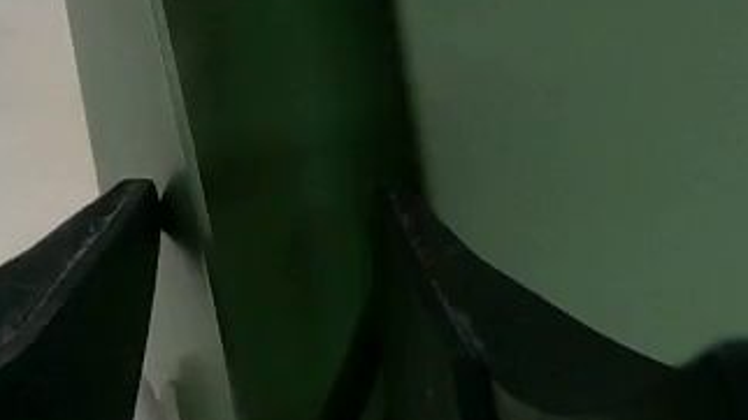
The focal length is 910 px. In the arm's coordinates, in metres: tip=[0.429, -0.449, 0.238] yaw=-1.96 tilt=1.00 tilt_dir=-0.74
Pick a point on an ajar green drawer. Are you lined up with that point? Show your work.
Ajar green drawer: at (714, 77)
Spot straight below the gripper: (24, 157)
Gap right in the image ≈ 0.088 m
Gap up in the image ≈ 0.023 m
Image right, in the arm's axes = (cos(yaw), sin(yaw)) = (cos(-1.96), sin(-1.96)) = (-0.379, -0.925)
Image up, in the arm's axes = (-sin(yaw), cos(yaw)) = (0.925, -0.379)
Move = gap right · image right + gap up · image up = 0.088 · (-0.379, -0.925) + 0.023 · (0.925, -0.379) = (-0.012, -0.090) m
New position = tip + move = (0.429, -0.449) + (-0.012, -0.090) = (0.417, -0.539) m
Length of the move = √((-0.012)² + (-0.090)²) = 0.091 m
Lined up (within 0.02 m)? 0.091 ≥ 0.02, so no
